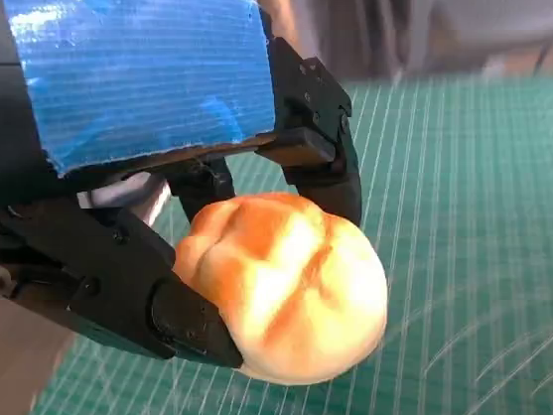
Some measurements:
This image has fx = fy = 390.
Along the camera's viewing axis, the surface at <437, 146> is 24.7 centimeters out.
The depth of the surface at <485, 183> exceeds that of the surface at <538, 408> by 7.4 centimeters.
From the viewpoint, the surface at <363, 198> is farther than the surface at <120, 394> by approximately 4.4 centimeters.
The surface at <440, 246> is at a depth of 19.9 centimeters.
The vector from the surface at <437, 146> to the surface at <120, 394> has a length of 22.9 centimeters.
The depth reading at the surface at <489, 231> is 19.7 centimeters.
